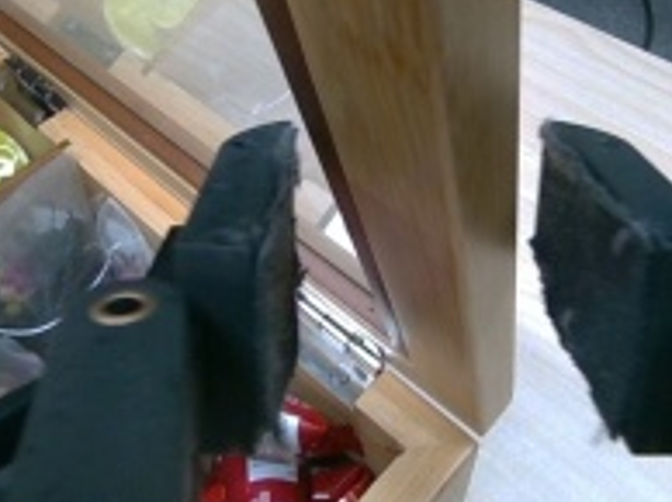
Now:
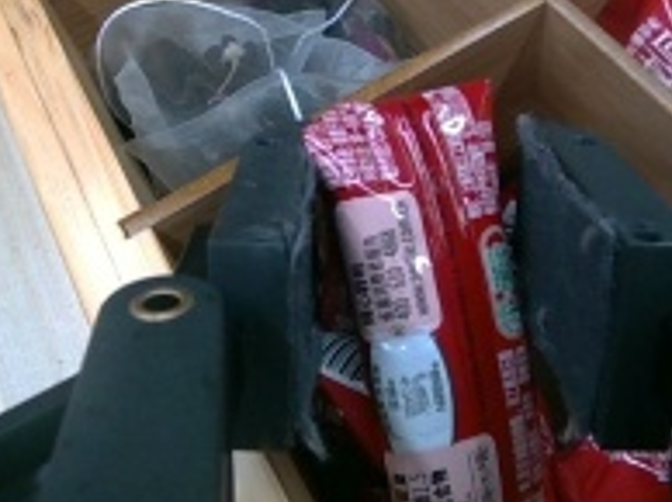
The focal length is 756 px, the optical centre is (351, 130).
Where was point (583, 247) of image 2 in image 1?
on the gripper
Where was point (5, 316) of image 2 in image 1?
out of view
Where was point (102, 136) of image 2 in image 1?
out of view
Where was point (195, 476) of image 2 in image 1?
on the gripper
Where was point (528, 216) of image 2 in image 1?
on the gripper
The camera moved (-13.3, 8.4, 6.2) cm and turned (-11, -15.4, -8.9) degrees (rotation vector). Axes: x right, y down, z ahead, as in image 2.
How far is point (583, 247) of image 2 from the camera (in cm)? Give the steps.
Same point in image 1: it moves with the camera, so can't triangulate
Depth ≈ 7.5 cm
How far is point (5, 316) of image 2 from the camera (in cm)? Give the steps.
Same point in image 1: out of view, so can't triangulate
Depth ≈ 17.8 cm
